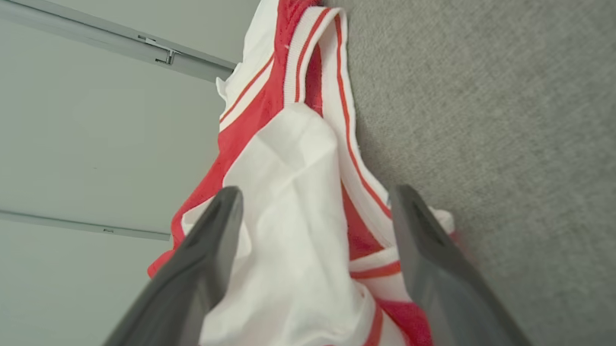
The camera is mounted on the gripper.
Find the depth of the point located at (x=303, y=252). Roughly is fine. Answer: ~13 cm
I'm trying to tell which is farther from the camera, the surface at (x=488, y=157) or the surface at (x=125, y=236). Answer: the surface at (x=125, y=236)
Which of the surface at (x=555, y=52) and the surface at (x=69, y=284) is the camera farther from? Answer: the surface at (x=69, y=284)
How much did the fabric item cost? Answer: The photo can't show that.
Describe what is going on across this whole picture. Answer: A crumpled piece of red and white fabric with striped trim lies on a grey textured surface. Two dark gripper fingers reach in from the bottom edge on either side of it. Pale, smooth panels with thin seams fill the left side.
